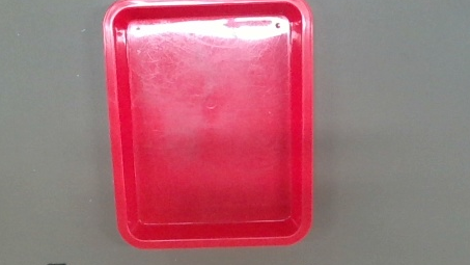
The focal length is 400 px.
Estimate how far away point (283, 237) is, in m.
0.545
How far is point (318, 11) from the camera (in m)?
0.527
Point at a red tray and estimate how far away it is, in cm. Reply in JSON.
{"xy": [210, 71], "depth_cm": 53.9}
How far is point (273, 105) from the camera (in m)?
0.545
